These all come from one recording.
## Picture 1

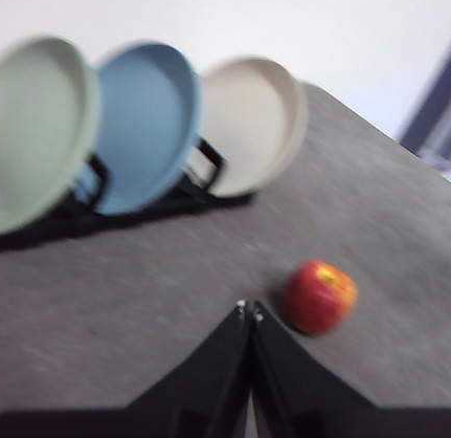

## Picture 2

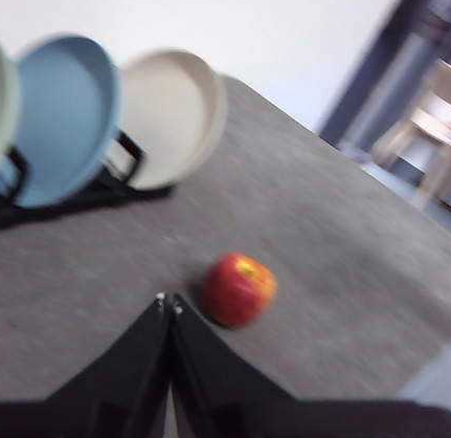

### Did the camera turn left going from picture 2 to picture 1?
yes

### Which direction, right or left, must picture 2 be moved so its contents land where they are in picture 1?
right

